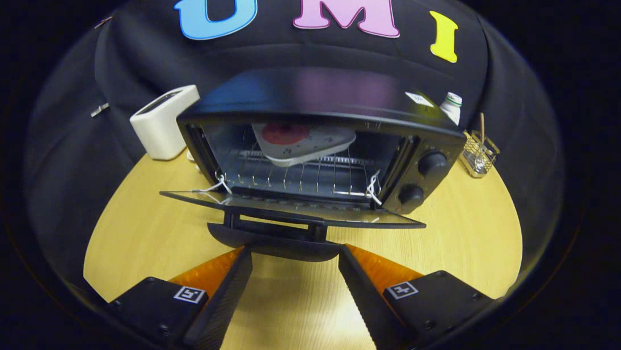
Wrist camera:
distance from camera to the point at (434, 251) = 22.8 centimetres.
the point at (309, 49) depth value = 48.1 centimetres.
camera-to-point at (303, 282) distance = 21.0 centimetres.
distance from camera to the point at (148, 220) = 25.2 centimetres.
